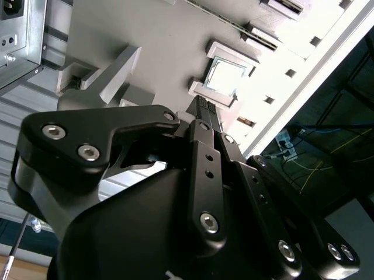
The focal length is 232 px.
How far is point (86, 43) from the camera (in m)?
0.253
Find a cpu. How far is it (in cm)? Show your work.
Pixel: (226, 77)
Edges: (219, 93), (232, 62)
Span in pixels = √((232 − 219)² + (93 − 62)²) = 34 px
True span ≈ 3.6 cm
Depth = focal length × true span / span in pixels = 232 × 3.6 / 34 = 24.6 cm
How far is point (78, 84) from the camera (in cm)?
26.9
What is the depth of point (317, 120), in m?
1.217
